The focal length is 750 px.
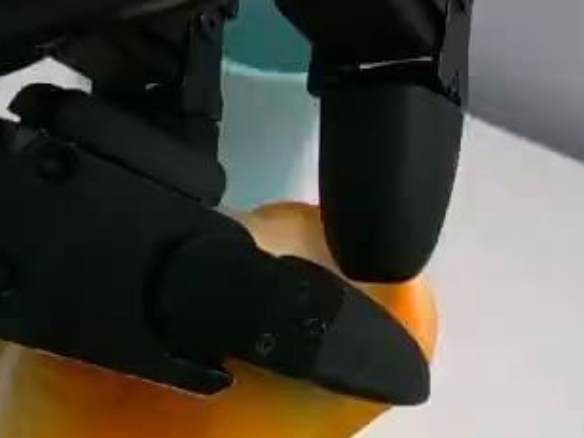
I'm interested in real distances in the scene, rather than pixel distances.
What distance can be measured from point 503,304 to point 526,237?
1.95 inches

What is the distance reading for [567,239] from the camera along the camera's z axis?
0.38 m

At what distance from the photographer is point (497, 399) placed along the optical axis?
12.06 inches

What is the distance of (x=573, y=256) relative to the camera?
0.38 metres

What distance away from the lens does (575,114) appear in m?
0.45

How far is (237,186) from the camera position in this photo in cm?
30.4

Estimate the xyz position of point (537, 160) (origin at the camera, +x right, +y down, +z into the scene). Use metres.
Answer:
(0.142, -0.034, 0.420)

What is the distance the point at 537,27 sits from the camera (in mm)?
419

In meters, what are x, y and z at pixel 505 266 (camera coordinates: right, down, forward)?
(0.103, 0.023, 0.357)

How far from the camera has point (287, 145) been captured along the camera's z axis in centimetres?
28.6

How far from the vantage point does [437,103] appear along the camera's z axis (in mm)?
134

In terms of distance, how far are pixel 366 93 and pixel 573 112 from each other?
35.2 centimetres

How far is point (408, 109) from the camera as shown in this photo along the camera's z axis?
0.434 ft

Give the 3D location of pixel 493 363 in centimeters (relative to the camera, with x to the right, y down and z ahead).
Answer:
(8.6, 6.1, 31.8)
